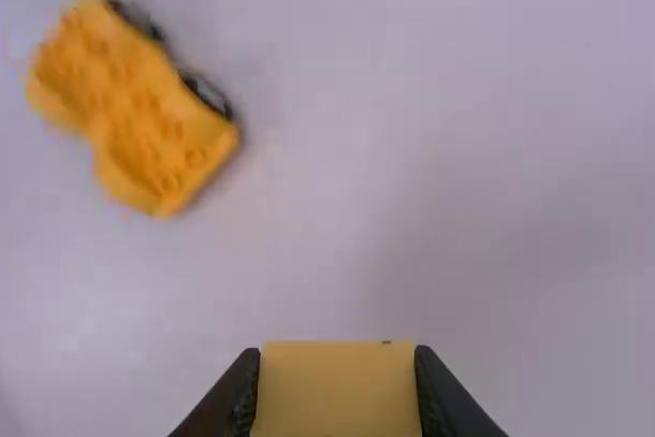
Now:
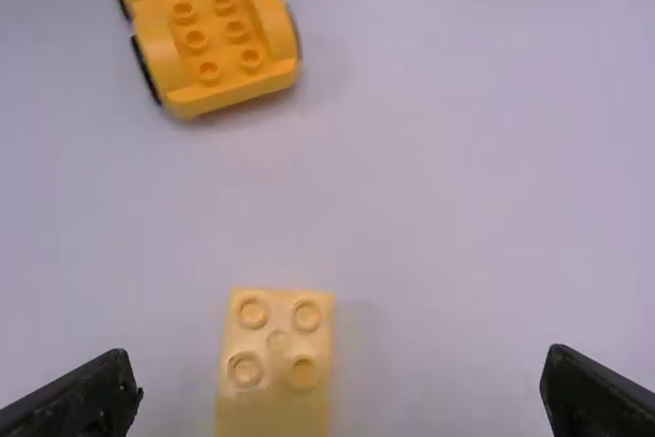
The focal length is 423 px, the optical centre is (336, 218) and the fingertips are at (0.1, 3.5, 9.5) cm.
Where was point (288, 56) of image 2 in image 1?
[219, 134]
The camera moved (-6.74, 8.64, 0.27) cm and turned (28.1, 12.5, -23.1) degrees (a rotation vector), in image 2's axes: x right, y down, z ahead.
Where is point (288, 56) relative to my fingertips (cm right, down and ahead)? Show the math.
Match in image 1: (219, 134)
Lens distortion: small
Without the rotation = (219, 134) rotated by (-28.1, -12.5, 23.1) degrees = (117, 279)
Shift in y = 279 - 56 = 223 px
Pixels from centre = 279 - 218 = 61 px
Depth = (focal length × move down - pixels from centre × move ahead) / shift = (423 × 8.64 - 61 × 0.27) / 223 = (3654.72 - 16.47) / 223 = 3638.25 / 223 = 16.3 cm
Right of the camera = (x - centre x) × depth / focal length = (288 - 336) × 16.3 / 423 = -1.8 cm
Down from the camera = (y - centre y) × depth / focal length = (56 - 218) × 16.3 / 423 = -6.2 cm
Offset = (right, down, depth) - fingertips = (-1.8, -6.2, 16.3) - (0.1, 3.5, 9.5) = (-1.9, -9.7, 6.8) cm
Would the fingertips close on that exact spot? no
